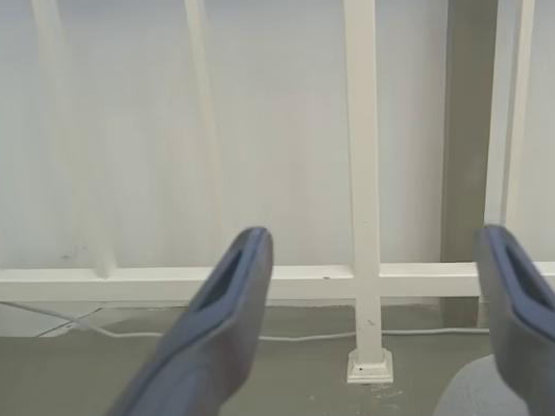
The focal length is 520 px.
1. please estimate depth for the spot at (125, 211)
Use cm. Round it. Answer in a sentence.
From the lens, the spot at (125, 211) is about 108 centimeters away.
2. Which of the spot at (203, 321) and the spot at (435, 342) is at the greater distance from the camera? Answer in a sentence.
Ranking the spot at (203, 321) and the spot at (435, 342) by depth, the farther comes out as the spot at (435, 342).
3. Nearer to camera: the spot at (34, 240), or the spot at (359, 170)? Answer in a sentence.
Of the spot at (34, 240) and the spot at (359, 170), nearest the camera position is the spot at (359, 170).
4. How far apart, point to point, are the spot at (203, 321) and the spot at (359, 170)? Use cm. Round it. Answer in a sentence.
The distance from the spot at (203, 321) to the spot at (359, 170) is 62 centimeters.
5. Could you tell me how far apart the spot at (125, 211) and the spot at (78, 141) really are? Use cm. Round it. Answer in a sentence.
The actual distance between the spot at (125, 211) and the spot at (78, 141) is close to 34 centimeters.
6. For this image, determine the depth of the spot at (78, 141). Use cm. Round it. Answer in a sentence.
From the lens, the spot at (78, 141) is about 76 centimeters away.
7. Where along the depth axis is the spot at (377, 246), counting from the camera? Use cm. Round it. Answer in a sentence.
The picture puts the spot at (377, 246) at a depth of 74 centimeters.
